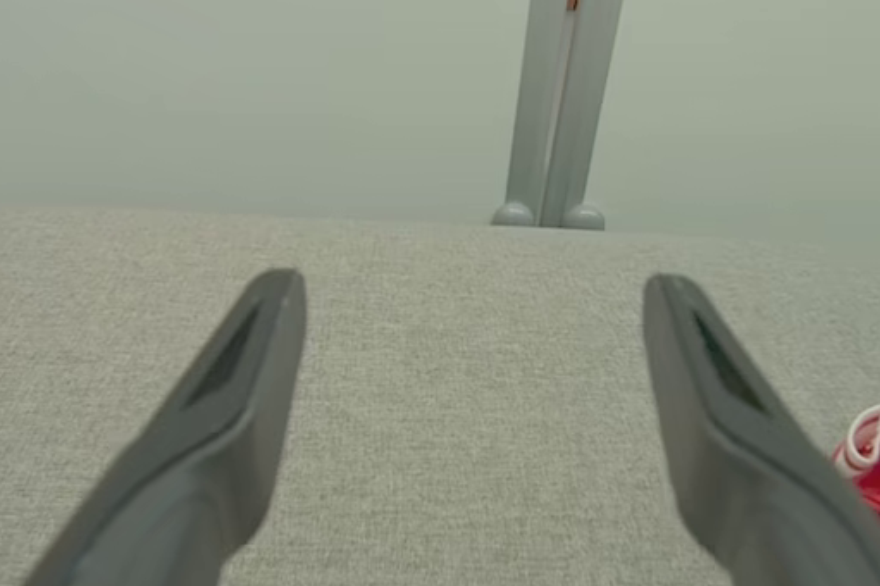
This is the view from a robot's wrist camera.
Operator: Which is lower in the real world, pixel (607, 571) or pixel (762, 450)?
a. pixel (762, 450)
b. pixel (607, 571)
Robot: b
